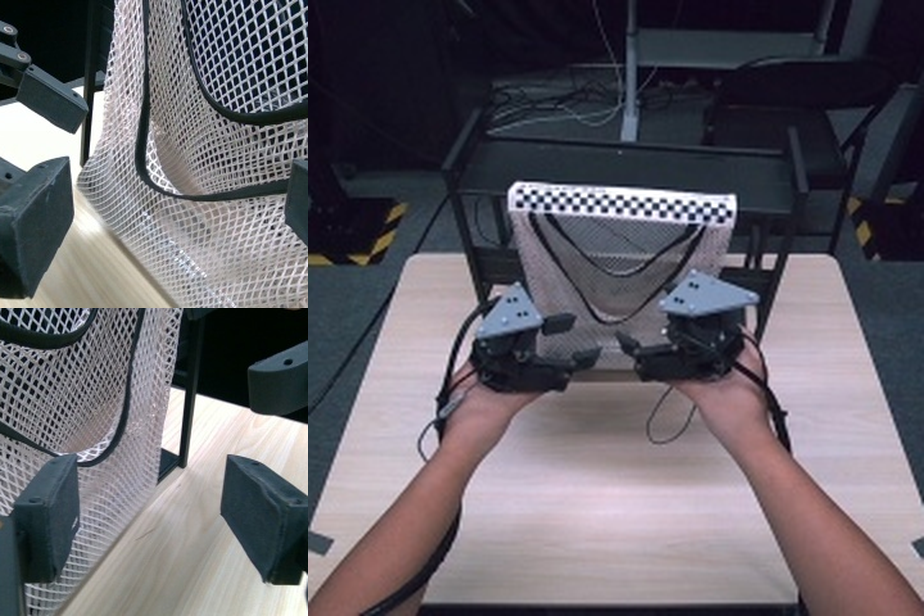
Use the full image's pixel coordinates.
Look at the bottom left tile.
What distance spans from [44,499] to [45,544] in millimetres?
12

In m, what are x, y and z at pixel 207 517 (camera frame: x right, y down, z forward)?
(0.065, 0.069, 0.354)

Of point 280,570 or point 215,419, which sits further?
point 215,419

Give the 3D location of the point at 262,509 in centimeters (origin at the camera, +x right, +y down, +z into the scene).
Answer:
(3.2, 1.4, 8.5)

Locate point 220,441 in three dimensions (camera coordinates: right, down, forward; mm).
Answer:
(107, -35, 471)

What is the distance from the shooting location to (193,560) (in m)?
0.31

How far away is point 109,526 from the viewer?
0.29 metres

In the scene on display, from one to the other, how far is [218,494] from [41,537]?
332mm

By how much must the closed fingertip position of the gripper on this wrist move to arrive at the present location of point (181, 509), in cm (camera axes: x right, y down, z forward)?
(3.6, 5.4, 24.7)

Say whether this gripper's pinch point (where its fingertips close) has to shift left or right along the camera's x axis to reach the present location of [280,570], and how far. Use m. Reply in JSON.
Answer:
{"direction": "right", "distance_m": 0.037}

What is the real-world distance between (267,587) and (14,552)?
0.964 feet

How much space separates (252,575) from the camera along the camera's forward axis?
0.30 m

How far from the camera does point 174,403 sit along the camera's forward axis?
21.96 inches

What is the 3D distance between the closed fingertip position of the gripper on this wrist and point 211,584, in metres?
0.22

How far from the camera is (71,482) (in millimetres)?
93

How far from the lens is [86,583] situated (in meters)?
0.28

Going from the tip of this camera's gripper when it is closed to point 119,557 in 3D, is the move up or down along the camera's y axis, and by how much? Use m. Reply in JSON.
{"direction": "down", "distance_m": 0.098}

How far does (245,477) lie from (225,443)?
38.6cm

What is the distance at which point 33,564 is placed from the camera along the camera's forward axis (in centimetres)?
7.4

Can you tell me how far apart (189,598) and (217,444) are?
0.26 meters

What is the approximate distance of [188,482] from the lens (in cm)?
39.6

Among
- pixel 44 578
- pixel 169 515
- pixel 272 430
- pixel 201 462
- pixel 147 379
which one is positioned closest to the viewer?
pixel 44 578

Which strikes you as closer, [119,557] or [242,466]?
[242,466]

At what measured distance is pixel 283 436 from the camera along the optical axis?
1.598ft

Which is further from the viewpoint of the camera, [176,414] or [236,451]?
[176,414]

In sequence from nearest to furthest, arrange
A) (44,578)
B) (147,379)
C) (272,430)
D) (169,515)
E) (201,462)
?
(44,578), (147,379), (169,515), (201,462), (272,430)
